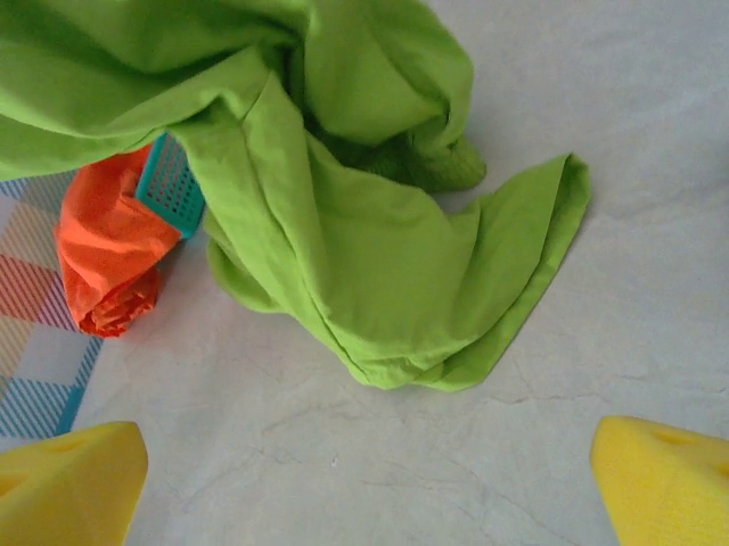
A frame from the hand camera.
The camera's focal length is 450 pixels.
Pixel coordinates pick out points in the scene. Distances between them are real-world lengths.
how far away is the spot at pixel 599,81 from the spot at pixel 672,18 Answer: It's about 59 mm.
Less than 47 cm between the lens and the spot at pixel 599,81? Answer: Yes.
